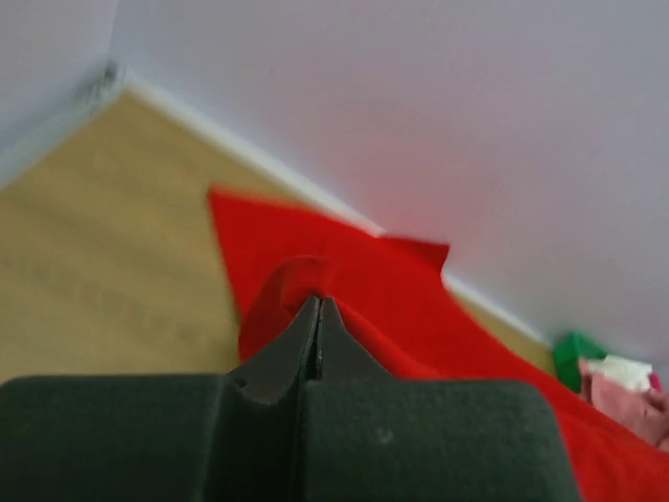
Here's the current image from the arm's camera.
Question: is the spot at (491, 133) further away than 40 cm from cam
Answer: yep

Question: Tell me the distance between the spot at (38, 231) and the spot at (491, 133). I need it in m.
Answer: I get 0.57 m.

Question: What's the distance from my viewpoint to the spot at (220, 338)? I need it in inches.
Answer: It's 18 in away.

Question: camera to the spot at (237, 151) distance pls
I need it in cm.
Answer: Maybe 64 cm.

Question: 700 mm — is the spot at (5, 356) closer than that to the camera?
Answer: yep

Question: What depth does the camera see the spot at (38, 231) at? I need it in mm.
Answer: The spot at (38, 231) sits about 404 mm away.

